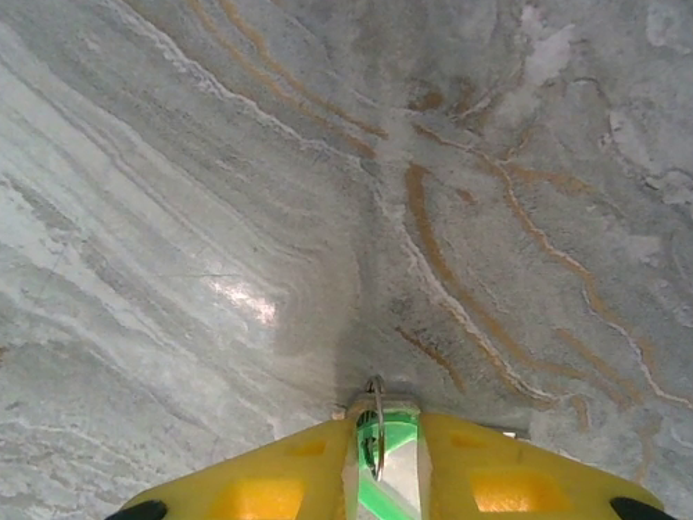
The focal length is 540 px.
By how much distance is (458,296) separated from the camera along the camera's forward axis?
95mm

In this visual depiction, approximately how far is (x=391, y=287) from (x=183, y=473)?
5.9cm

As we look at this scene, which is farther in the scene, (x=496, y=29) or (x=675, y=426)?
(x=675, y=426)

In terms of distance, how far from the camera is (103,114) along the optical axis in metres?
0.09

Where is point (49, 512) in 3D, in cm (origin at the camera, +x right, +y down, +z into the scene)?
(-6.3, 5.4, 12.1)

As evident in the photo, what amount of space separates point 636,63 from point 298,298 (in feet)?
0.22

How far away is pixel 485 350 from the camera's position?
9.8 centimetres

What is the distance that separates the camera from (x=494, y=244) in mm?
91

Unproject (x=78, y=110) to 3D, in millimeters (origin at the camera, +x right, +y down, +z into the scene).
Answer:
(-44, -25, 91)

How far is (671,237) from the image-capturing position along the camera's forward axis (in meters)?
0.09

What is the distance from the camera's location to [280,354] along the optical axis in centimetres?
10.3

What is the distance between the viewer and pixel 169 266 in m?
0.10

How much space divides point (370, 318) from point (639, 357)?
0.05 m

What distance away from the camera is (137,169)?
9.3 cm

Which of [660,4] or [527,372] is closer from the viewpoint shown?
[660,4]

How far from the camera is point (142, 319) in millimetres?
103

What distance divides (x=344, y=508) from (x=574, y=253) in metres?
0.06

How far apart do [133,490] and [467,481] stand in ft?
0.26

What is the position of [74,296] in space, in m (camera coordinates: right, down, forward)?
(-0.050, 0.007, 0.103)

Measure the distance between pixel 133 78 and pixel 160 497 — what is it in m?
0.06
